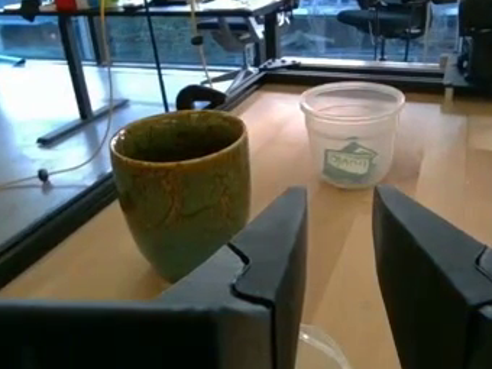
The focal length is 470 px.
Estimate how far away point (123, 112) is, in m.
3.05
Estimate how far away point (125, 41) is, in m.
3.62
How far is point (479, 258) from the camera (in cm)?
6.8
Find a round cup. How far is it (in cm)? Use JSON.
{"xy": [346, 129], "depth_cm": 44.4}
